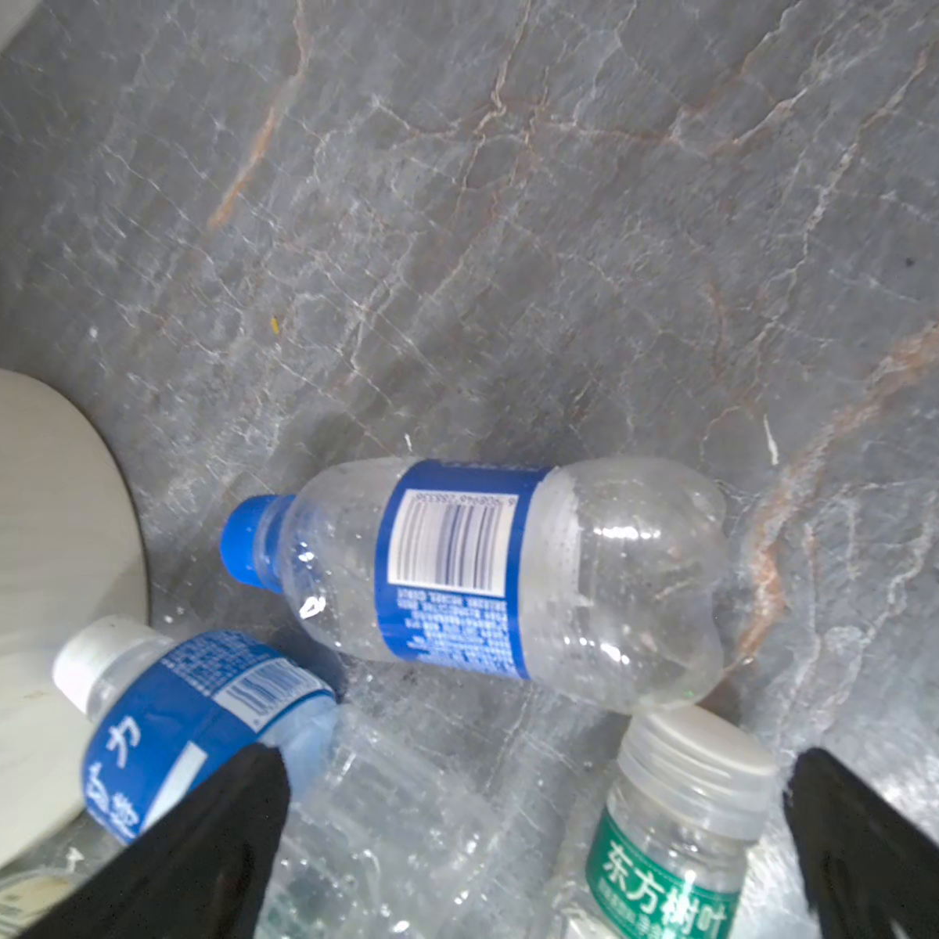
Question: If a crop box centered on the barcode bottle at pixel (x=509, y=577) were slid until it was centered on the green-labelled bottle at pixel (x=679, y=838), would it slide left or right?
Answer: Right

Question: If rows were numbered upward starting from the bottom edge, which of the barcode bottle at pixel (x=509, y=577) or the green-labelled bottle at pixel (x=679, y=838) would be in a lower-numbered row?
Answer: The green-labelled bottle

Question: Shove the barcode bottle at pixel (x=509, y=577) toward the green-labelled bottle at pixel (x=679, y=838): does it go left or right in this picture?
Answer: Right

